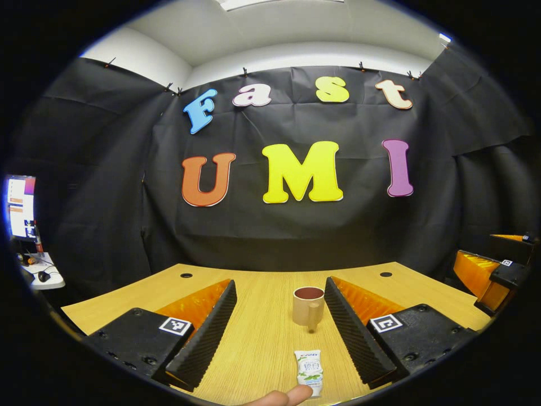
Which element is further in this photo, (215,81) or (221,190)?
(215,81)

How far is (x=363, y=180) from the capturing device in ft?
2.27

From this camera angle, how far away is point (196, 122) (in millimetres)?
889

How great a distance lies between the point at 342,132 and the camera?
730mm

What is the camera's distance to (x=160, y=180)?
0.81m

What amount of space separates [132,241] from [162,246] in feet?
0.56

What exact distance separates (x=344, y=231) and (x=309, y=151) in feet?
1.36

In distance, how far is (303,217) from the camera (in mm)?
728

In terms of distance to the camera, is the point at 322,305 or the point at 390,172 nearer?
the point at 322,305

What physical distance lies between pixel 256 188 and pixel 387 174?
1.933 feet

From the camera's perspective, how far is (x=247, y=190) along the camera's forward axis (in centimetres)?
79.1

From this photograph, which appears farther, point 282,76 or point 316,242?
point 282,76

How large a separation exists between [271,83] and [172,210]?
97.3 cm

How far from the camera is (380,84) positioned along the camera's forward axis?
0.72 metres

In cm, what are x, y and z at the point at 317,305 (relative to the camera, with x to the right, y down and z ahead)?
(9.4, 24.1, 30.6)

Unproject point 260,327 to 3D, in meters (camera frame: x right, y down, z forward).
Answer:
(-0.029, 0.336, 0.332)

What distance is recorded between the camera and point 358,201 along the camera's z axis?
68.5cm

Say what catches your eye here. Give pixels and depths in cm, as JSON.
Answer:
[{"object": "desktop", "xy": [261, 343], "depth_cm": 26.8}]
